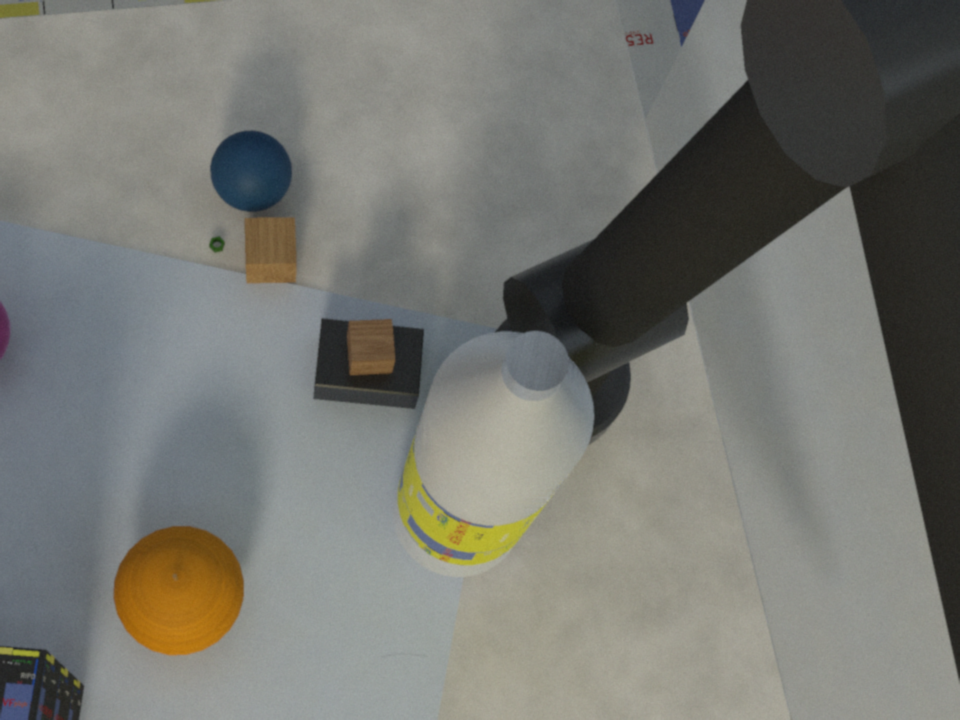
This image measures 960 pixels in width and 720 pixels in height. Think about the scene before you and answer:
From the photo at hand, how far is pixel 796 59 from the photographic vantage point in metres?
0.482

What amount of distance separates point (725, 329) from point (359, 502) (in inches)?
17.91

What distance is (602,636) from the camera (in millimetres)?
951

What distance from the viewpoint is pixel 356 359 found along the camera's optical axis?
3.042ft

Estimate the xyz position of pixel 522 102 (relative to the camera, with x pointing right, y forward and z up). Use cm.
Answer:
(3.2, 107.7, 19.4)

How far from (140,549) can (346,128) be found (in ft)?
1.169

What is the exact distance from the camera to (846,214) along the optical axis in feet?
3.321

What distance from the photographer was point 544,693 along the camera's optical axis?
36.73 inches

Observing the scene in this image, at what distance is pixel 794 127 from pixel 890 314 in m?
0.074

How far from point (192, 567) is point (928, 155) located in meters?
0.535

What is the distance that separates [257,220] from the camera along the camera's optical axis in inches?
38.46

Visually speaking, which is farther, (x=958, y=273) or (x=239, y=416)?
(x=239, y=416)

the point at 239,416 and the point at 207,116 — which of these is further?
the point at 207,116

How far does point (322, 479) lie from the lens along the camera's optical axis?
95.8cm

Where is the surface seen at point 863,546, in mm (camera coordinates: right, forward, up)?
(284, 1055, -138)

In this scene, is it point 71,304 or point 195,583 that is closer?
point 195,583

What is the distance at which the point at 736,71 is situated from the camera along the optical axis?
1175mm

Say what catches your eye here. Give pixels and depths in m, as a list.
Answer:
- ball [251, 171]: 0.969 m
- cube [270, 250]: 0.971 m
